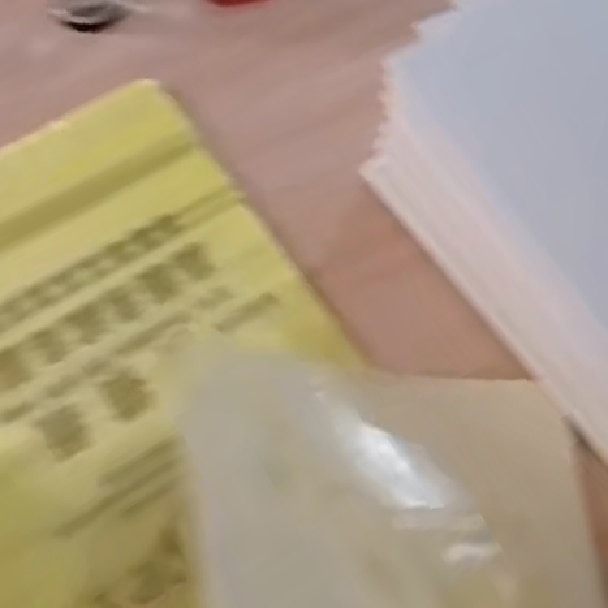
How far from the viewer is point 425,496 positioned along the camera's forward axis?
24.33 inches

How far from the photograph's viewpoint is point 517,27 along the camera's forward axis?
0.707 metres

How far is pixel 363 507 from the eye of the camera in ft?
1.806

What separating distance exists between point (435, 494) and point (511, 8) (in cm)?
34.2

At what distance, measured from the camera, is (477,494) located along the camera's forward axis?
24.96 inches

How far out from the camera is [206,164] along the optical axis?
2.510ft

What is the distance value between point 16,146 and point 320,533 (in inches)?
16.69

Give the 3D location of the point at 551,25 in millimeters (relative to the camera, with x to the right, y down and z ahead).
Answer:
(178, -200, 708)

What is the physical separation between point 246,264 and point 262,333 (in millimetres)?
57

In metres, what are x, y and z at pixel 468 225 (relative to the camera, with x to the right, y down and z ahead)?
(0.115, -0.055, 0.705)

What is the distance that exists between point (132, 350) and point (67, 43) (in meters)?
0.283

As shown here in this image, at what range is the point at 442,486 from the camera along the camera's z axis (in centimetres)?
63.1

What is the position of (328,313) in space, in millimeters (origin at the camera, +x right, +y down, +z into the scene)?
(17, 5, 718)

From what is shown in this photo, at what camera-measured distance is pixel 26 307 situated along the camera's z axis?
28.61 inches

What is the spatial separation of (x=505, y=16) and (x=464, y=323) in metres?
0.222

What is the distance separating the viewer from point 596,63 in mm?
707

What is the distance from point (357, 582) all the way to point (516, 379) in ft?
0.857

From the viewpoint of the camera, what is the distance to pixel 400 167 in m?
0.737
